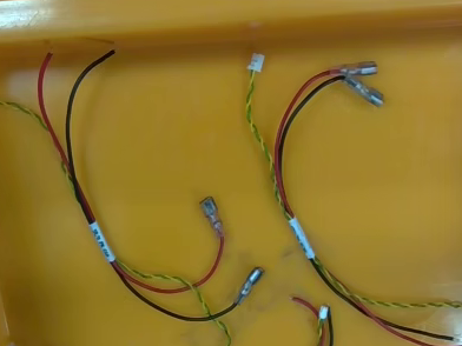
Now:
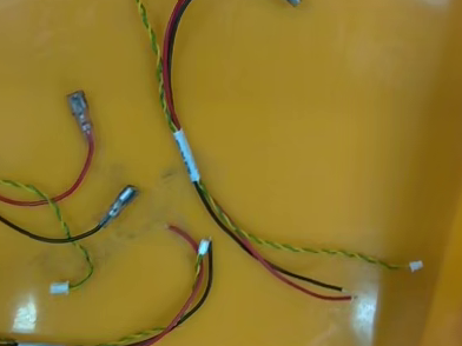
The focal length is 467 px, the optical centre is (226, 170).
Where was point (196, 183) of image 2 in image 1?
[312, 259]
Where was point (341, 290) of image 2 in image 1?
[451, 339]
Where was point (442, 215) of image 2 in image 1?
out of view
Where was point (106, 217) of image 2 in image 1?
[239, 295]
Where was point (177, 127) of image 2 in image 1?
[291, 216]
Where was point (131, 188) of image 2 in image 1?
[258, 270]
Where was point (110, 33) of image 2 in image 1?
[230, 149]
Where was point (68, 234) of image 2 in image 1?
[209, 313]
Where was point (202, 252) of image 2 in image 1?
[322, 317]
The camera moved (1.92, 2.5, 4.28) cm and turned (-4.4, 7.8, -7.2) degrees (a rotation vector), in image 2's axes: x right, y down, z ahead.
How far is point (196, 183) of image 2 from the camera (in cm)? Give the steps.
Match in image 1: (312, 259)
Lens distortion: small
With the camera's turn undone = (312, 259) rotated by (4.4, -7.8, 7.2) degrees = (238, 227)
Disparity in y = 227 − 183 = 44 px
Pixels from centre = 227 − 170 = 57 px
Depth = (focal length × move down − pixels from centre × move ahead) ÷ disparity = (467 × 2.5 − 57 × 4.28) ÷ 44 = (1167.5 − 243.96) ÷ 44 = 923.54 ÷ 44 = 21.0 cm
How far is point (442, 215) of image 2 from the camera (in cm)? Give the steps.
Match in image 1: out of view, so can't triangulate
Depth by eye ≈ 22.1 cm
